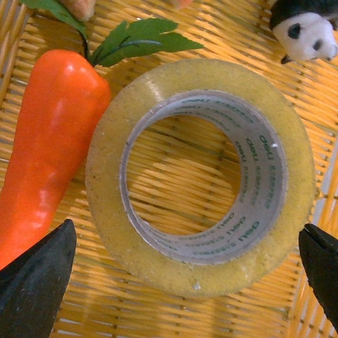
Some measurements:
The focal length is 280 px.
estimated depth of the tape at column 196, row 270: 126 millimetres
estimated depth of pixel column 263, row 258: 133 millimetres
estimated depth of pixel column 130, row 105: 122 millimetres
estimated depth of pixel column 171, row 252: 126 millimetres
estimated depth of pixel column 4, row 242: 133 millimetres
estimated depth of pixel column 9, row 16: 150 millimetres
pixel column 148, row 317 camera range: 176 millimetres
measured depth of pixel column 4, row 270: 71 millimetres
